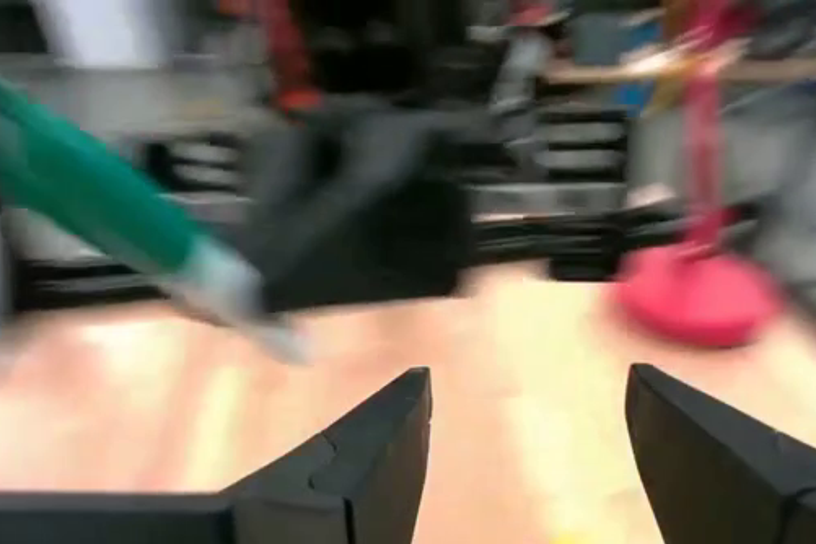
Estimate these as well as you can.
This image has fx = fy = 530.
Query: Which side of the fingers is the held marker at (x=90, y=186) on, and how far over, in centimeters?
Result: Left: 6.9 cm.
